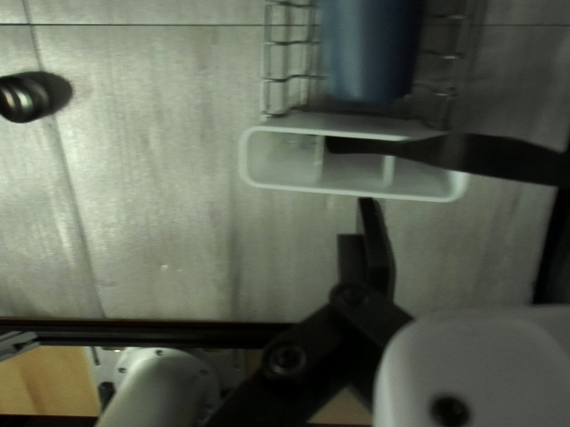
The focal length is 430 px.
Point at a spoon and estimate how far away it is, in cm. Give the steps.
Pixel: (19, 97)
Edges: (0, 114), (4, 76)
Span in the image = sqrt((4 - 0)**2 + (114 - 76)**2) = 38 px
True span ~ 3.3 cm
Distance from the camera = focal length * true span / span in the image = 430 * 3.3 / 38 = 37.3 cm
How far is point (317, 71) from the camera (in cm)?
36.6
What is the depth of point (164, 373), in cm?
45.7
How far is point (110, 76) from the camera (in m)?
0.375
